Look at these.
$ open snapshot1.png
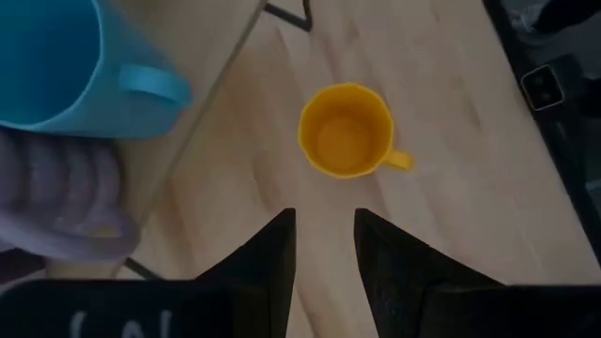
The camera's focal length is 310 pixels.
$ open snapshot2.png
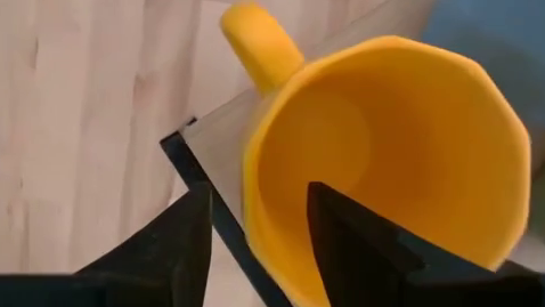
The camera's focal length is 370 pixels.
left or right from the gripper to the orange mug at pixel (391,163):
Right
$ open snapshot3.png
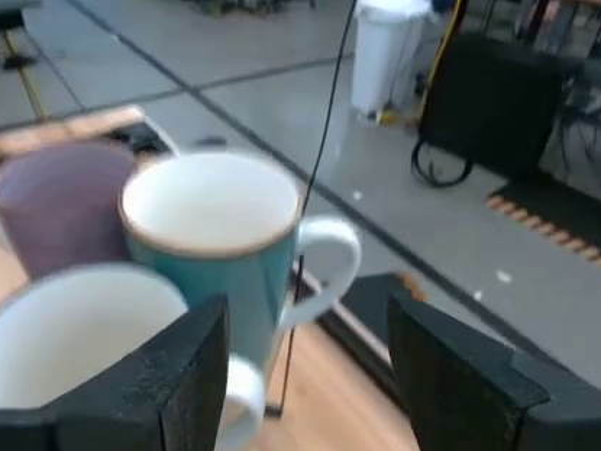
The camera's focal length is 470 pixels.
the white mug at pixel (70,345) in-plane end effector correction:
Left by 9.3 centimeters, down by 5.8 centimeters
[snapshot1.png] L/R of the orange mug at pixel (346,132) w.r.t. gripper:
Right
